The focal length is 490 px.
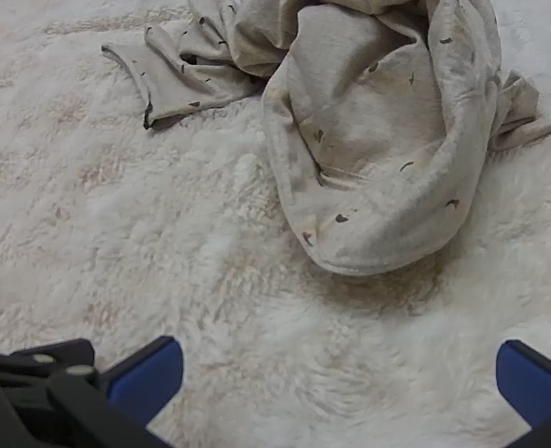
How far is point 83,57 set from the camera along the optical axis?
0.409m

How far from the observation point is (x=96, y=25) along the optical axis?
1.558ft

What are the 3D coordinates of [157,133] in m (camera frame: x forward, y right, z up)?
(0.321, -0.081, 0.061)

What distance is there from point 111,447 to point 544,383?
0.092m

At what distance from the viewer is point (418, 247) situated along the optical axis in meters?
0.201

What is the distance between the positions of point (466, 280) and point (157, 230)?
0.155 metres

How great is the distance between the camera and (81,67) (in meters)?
0.392

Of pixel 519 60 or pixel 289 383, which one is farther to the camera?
pixel 519 60

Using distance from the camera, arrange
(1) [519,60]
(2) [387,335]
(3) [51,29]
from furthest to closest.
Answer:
(3) [51,29]
(1) [519,60]
(2) [387,335]

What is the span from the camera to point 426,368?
17.2 cm

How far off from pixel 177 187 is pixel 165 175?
15mm

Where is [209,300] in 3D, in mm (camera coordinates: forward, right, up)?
(218, -30, -34)

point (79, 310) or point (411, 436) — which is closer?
point (411, 436)

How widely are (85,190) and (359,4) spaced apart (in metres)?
0.196

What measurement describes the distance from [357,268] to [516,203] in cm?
9.4

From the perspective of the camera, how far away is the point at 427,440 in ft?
0.493

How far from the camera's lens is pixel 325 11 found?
27.5 cm

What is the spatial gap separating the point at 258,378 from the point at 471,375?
0.083 metres

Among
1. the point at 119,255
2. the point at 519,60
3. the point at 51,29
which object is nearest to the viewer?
the point at 119,255

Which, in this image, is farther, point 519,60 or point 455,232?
point 519,60

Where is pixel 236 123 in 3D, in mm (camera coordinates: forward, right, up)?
(323, -27, 67)

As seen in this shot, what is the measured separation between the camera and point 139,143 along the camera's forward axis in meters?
0.312

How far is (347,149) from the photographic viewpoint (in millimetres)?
269
